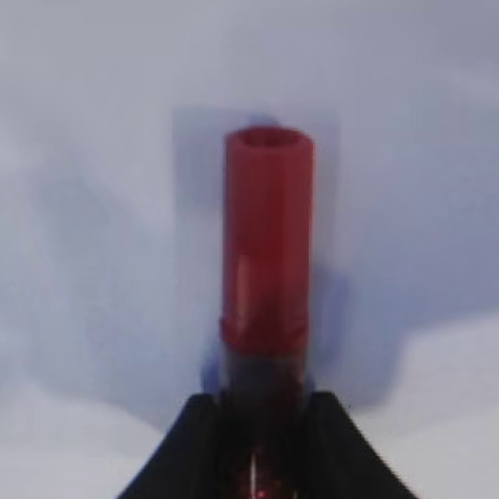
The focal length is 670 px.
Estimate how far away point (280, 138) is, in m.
0.10
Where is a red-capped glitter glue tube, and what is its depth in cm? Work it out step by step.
Position in the image: (268, 211)
Edge pixels: (223, 376), (303, 379)
Size in the image = √((303 - 223)² + (379 - 376)²) = 80 px
True size ≈ 1.2 cm
Distance = focal length × true size / size in the image = 670 × 1.2 / 80 = 10.1 cm
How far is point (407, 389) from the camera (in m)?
0.12
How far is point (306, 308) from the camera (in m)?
0.10
